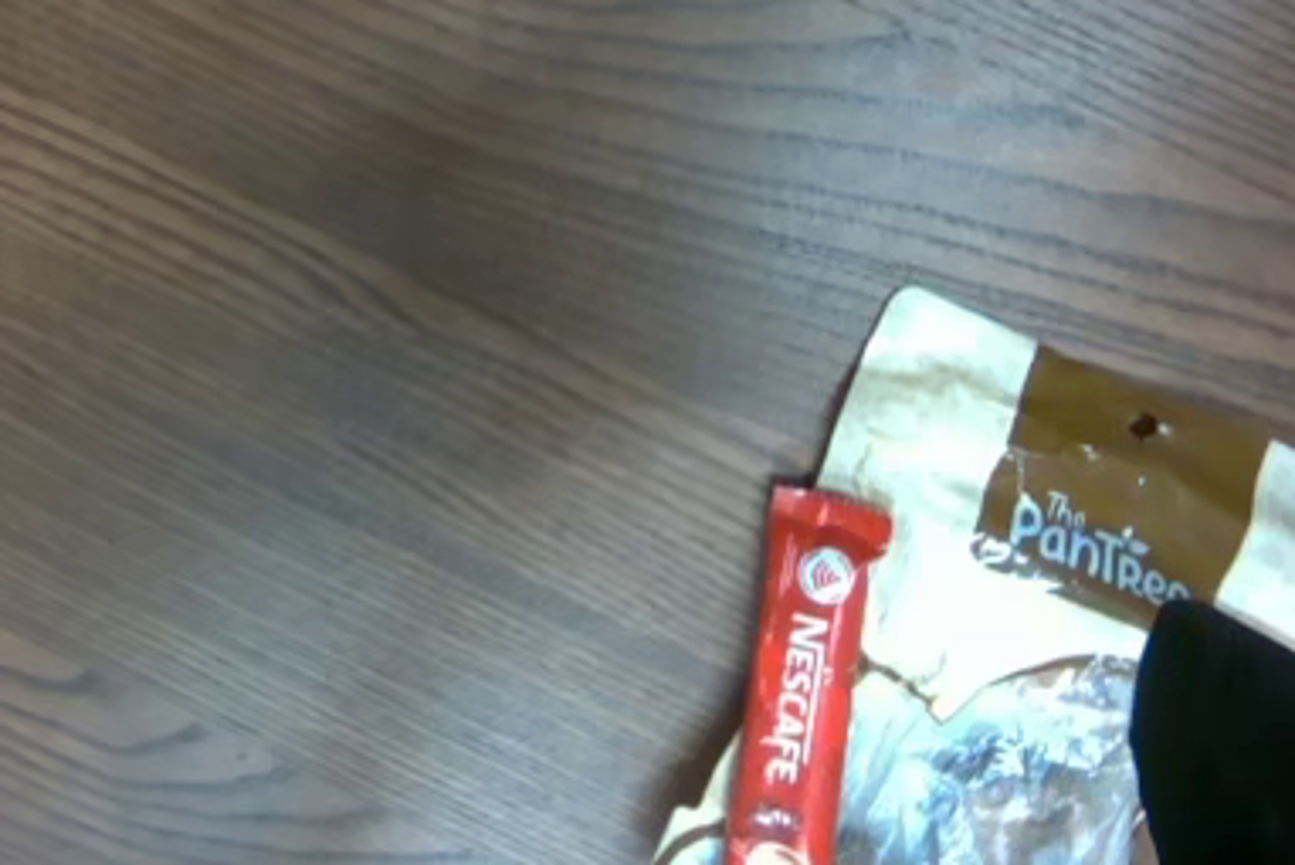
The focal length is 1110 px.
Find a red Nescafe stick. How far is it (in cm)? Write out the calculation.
Position in the image: (825, 527)
Endpoints: (754, 681), (848, 694)
Span in pixels = sqrt((848 - 754)**2 + (694 - 681)**2) = 95 px
Physical span ~ 2.6 cm
Distance = focal length * physical span / span in pixels = 1110 * 2.6 / 95 = 30.4 cm
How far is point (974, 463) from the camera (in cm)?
30.8
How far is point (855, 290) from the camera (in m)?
0.317
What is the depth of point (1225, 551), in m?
0.303
